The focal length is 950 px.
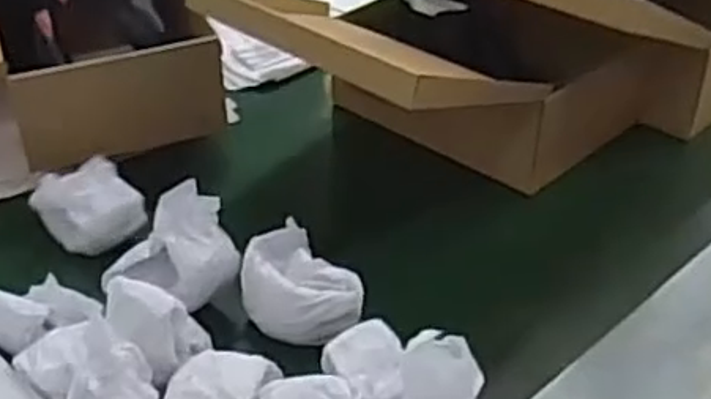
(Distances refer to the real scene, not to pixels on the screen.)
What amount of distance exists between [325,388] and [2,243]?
476 mm

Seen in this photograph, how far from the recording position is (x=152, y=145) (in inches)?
46.21

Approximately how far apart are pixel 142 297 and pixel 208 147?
0.44m

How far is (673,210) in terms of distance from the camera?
1194 millimetres

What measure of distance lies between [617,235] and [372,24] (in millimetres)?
430

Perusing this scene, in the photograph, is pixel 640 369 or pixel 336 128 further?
pixel 336 128

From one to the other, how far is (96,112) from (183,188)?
250mm

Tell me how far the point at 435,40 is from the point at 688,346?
0.53 metres

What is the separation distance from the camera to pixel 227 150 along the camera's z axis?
125.0 centimetres

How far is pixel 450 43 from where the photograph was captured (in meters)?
1.25

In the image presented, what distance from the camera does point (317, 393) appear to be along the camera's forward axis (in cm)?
81.6

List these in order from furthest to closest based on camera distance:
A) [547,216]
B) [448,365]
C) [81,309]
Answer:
[547,216], [81,309], [448,365]

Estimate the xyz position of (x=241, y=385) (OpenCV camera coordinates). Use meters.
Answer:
(-0.098, 0.160, 0.816)

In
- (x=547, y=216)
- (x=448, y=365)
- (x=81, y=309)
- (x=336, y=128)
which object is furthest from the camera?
(x=336, y=128)

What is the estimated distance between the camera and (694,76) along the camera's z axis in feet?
4.09

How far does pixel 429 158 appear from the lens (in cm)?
126.3

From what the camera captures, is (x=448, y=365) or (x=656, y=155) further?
(x=656, y=155)

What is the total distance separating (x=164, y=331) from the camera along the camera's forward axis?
0.85 metres

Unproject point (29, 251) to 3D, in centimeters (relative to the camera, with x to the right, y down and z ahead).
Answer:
(-37.4, 6.0, 107.5)

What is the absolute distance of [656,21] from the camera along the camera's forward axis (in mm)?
1214

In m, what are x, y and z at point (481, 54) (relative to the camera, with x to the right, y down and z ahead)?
(0.165, -0.191, 1.257)

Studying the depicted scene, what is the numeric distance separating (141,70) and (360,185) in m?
0.31

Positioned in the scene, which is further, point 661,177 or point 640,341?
point 661,177
